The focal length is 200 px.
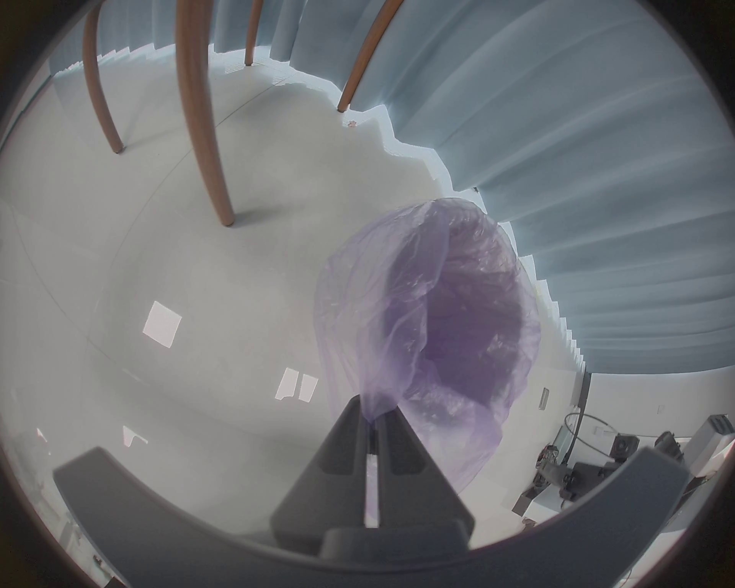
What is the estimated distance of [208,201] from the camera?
282 millimetres

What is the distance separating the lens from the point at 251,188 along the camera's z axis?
31.9cm

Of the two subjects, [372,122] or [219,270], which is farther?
[372,122]

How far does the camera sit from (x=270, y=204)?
333 mm

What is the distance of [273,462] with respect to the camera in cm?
28.0

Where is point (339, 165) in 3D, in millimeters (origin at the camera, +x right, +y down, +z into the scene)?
(-64, -295, 400)

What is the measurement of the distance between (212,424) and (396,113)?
0.80 m

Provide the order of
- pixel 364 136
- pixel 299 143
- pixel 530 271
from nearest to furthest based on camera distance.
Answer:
pixel 299 143
pixel 364 136
pixel 530 271

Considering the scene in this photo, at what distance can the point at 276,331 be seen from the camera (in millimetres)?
317

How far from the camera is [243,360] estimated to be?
11.31 inches

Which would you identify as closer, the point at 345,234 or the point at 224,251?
the point at 224,251

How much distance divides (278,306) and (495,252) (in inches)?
12.89

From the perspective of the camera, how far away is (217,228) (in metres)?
0.29

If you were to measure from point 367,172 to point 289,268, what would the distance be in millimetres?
296

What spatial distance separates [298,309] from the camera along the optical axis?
33.7 cm

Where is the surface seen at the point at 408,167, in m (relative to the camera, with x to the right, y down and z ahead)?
(0.112, -0.352, 0.484)

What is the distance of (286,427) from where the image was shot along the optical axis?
301 mm

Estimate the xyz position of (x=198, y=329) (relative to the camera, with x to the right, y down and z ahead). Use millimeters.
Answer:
(-279, 58, 261)

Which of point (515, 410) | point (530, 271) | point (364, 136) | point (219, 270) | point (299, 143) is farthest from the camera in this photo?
point (530, 271)

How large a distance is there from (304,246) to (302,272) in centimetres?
4.9

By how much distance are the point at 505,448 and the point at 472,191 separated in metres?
1.00

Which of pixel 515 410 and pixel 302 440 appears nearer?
pixel 302 440

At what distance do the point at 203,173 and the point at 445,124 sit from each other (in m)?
0.54
